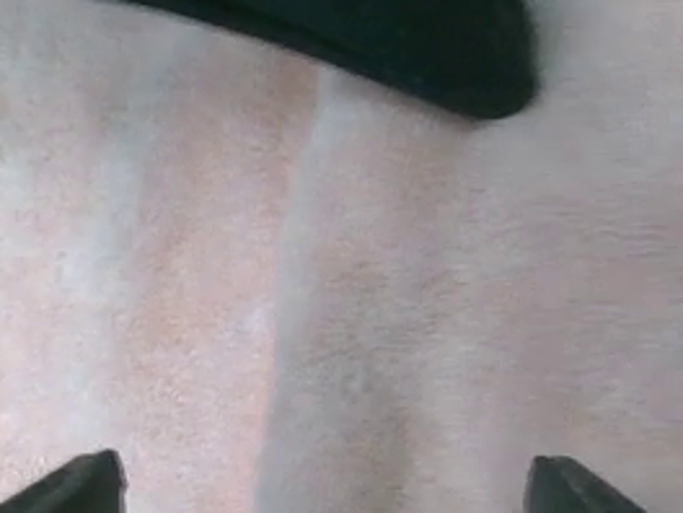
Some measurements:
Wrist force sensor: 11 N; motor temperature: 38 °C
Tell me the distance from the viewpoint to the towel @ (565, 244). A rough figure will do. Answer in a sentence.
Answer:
Seen from the camera, the towel @ (565, 244) lies at a depth of 7 in.
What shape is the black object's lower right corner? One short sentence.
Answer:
It is a rounded corner.
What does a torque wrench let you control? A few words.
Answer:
How tightly a bolt is turned
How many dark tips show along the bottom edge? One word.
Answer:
Two
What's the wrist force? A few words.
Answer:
11 N
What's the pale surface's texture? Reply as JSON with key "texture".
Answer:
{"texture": "fuzzy"}
